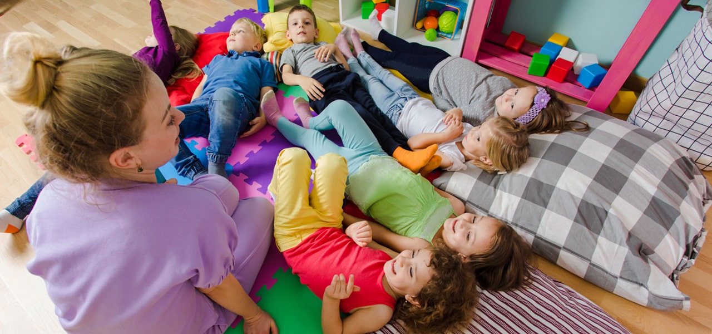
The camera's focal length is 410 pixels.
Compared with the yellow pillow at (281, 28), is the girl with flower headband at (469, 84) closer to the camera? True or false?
True

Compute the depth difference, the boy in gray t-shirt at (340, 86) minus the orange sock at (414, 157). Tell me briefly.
Around 0.29 m deeper.

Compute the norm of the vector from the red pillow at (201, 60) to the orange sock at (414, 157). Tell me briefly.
Straight line: 1.14 m.

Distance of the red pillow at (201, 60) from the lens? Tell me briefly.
That's 1.92 m.

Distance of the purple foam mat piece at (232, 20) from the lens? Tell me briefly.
The depth is 2.23 m.

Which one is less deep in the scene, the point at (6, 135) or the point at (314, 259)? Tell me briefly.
The point at (314, 259) is in front.

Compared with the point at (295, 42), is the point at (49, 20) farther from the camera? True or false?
True

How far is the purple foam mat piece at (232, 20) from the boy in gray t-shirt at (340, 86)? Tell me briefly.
roughly 0.93 m

